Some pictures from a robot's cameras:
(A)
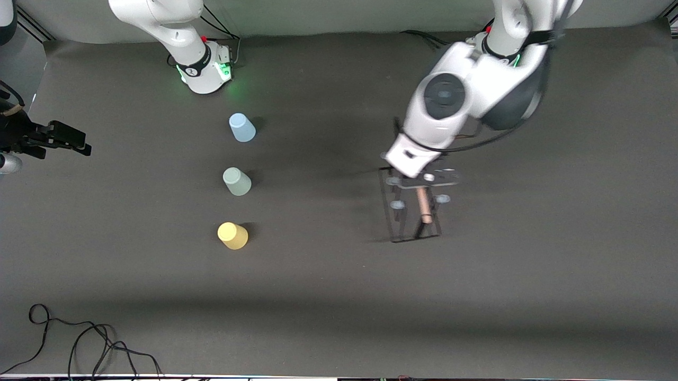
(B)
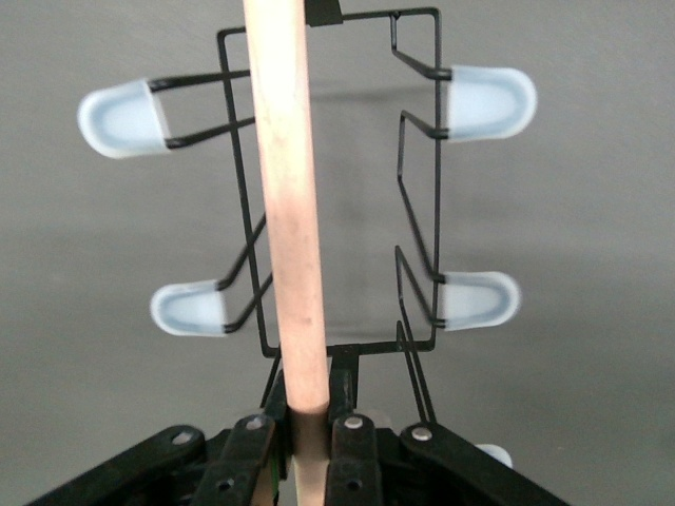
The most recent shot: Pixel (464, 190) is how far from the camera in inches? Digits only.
15.2

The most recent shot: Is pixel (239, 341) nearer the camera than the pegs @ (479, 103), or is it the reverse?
pegs @ (479, 103)

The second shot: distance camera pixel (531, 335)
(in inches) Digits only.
16.6

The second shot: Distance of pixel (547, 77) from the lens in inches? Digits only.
14.0

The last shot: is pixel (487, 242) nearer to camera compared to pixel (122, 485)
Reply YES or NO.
NO

